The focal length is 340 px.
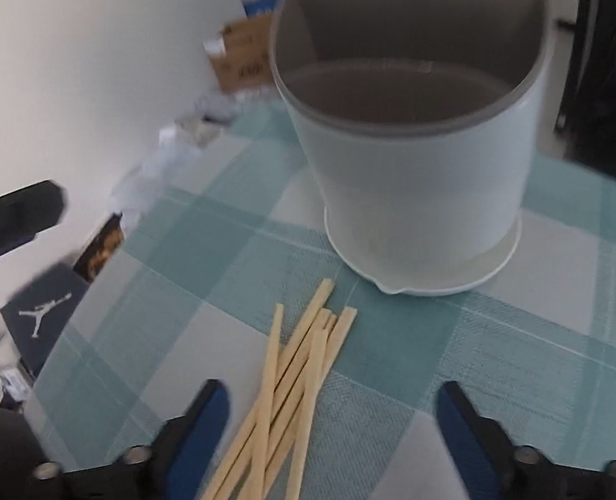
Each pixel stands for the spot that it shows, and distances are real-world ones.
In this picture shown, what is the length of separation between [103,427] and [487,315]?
0.24 m

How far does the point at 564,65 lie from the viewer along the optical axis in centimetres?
106.9

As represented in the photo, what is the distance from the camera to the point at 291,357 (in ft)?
0.55

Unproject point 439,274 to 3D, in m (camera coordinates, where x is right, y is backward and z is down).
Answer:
(0.062, -0.154, 0.011)

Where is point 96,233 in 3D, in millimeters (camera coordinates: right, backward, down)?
(-649, -903, -71)

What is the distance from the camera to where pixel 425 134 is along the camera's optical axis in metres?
0.09

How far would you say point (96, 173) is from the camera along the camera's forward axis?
2.831 feet

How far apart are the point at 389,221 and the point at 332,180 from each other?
0.091 feet

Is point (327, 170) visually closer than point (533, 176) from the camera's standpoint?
Yes

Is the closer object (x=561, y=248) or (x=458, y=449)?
(x=458, y=449)

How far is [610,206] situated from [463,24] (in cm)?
17.6

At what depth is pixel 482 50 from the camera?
109mm

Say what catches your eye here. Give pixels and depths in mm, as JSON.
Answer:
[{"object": "white utensil holder", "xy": [412, 159], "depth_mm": 101}, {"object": "teal checked tablecloth", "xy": [573, 342], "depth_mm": 132}]

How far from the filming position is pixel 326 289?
7.41 inches

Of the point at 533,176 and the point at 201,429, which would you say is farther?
the point at 533,176

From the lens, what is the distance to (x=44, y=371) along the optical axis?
20.6 cm

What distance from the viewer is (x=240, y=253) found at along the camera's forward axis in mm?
222

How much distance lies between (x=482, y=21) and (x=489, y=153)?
61mm
